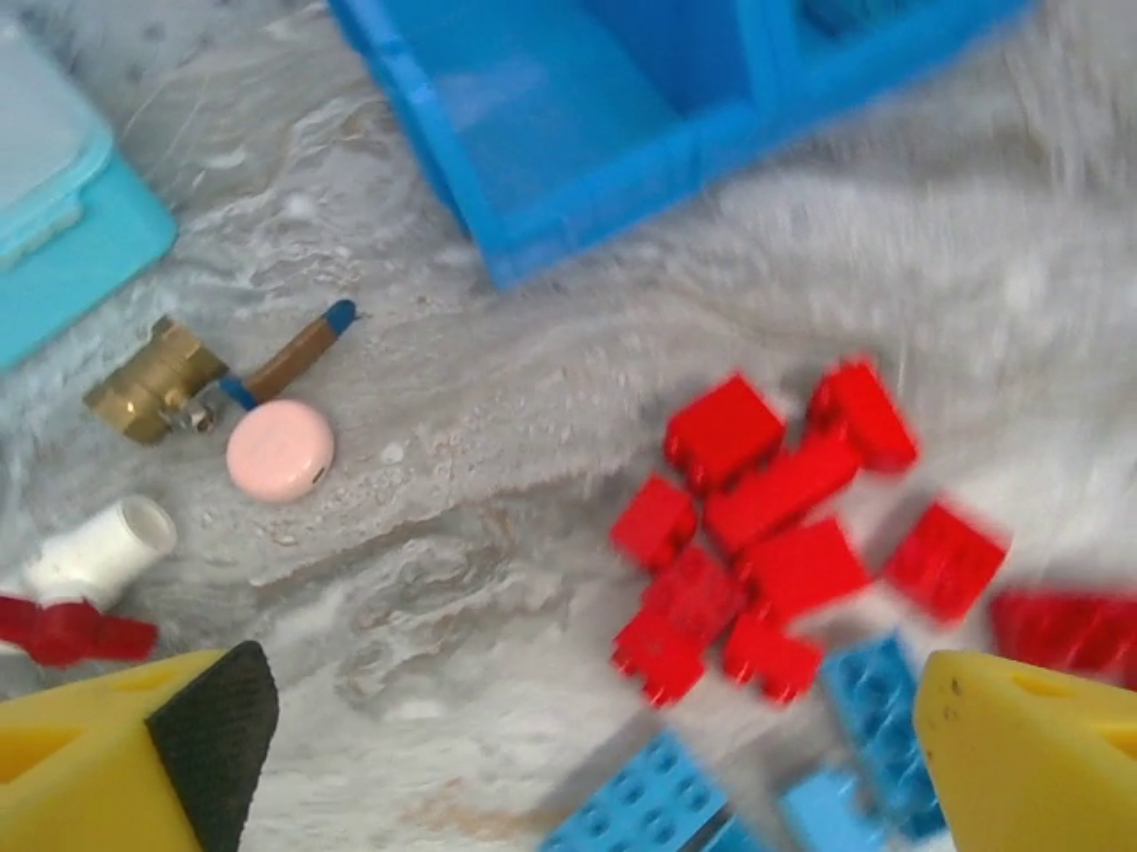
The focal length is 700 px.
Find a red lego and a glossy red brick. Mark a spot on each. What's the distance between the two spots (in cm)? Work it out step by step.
Red lego: at (729, 430), depth ≈ 28.1 cm
Glossy red brick: at (658, 524), depth ≈ 27.2 cm
Difference across the image ≈ 4.7 cm
Depth difference = 28.1 − 27.2 = 0.9 cm
Straight-line distance = √(difference across the image² + depth difference²) = √(4.7² + 0.9²) = 4.8 cm
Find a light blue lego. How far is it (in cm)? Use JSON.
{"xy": [871, 682], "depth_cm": 25.1}
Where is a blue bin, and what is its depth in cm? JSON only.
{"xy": [562, 119], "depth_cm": 39.6}
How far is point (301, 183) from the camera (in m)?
0.408
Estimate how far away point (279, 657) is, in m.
0.301
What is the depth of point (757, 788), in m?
0.259
